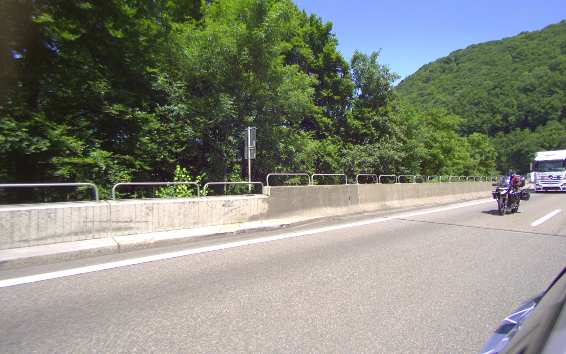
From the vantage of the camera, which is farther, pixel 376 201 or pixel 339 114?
pixel 339 114

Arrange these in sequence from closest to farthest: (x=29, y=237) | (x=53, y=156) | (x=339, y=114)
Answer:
1. (x=29, y=237)
2. (x=53, y=156)
3. (x=339, y=114)

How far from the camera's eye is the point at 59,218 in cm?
568

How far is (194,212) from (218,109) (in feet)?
20.8

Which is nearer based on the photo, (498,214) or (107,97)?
(107,97)

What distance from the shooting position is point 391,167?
71.7 feet

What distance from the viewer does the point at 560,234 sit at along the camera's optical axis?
24.0 feet

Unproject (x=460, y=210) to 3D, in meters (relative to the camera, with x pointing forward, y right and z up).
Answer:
(13.07, 8.08, -1.57)

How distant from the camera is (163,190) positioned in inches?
423

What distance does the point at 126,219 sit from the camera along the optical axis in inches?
253

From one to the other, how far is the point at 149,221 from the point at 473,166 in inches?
1768

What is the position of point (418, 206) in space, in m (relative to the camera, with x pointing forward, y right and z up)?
(14.93, 7.13, -1.63)

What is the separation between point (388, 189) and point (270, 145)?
6.06 m

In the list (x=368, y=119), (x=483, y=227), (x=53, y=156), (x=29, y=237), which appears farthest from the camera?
(x=368, y=119)

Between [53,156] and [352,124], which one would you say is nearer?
[53,156]

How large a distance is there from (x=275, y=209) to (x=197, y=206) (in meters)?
2.62

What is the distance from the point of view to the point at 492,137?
46371 mm

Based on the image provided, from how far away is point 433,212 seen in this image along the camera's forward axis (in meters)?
12.1

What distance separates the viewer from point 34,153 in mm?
9861

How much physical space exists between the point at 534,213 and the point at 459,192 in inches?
357

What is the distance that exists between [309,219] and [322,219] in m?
0.87

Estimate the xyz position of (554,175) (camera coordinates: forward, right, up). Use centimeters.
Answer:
(2734, 2576, -12)

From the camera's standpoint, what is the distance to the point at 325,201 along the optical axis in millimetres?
10829
